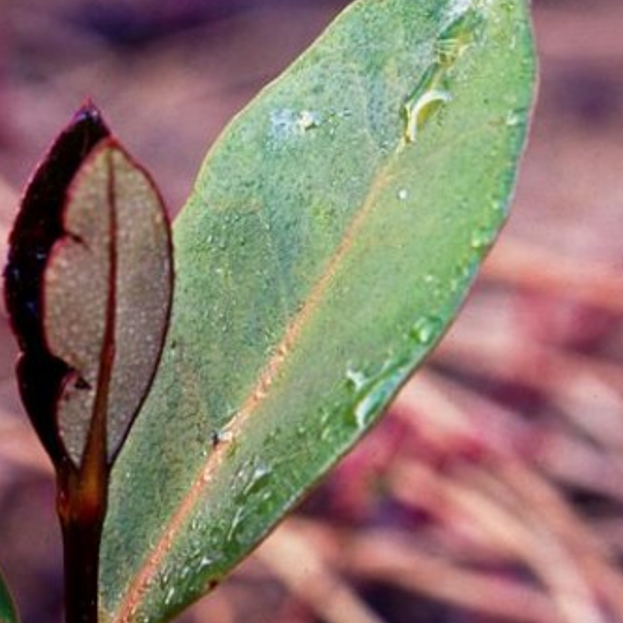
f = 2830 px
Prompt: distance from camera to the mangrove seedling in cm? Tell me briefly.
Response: 21.4 cm, roughly.

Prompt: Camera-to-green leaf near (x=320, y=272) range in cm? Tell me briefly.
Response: The green leaf near (x=320, y=272) sits about 21.0 cm away.

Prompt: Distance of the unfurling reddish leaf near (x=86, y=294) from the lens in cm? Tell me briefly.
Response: I'd estimate 19.4 cm.

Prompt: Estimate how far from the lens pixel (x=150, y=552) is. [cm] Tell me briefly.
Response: About 21.2 cm from the camera.

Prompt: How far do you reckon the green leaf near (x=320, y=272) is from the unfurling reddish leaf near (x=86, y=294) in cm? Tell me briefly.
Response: ~2.4 cm

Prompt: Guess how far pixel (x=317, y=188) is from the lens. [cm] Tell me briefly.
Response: Around 21.1 cm.

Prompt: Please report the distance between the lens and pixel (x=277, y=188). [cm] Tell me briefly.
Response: Roughly 21.2 cm from the viewpoint.

